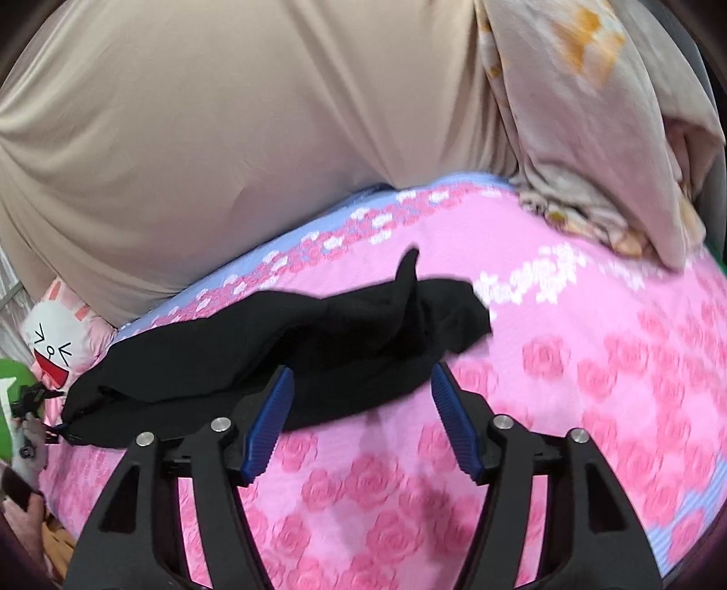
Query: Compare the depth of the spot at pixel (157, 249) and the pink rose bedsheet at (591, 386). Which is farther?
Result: The spot at pixel (157, 249)
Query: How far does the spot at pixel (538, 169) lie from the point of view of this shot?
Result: 13.2 inches
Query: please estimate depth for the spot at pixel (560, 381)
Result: 5.3 inches
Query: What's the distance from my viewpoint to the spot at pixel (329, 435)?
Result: 6.9 inches
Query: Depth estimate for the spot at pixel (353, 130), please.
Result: 17.3 inches
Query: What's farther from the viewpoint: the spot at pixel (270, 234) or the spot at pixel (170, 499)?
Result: The spot at pixel (270, 234)
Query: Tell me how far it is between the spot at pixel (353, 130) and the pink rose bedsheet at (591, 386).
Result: 19.8 inches
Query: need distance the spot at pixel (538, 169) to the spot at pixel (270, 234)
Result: 21.3 inches
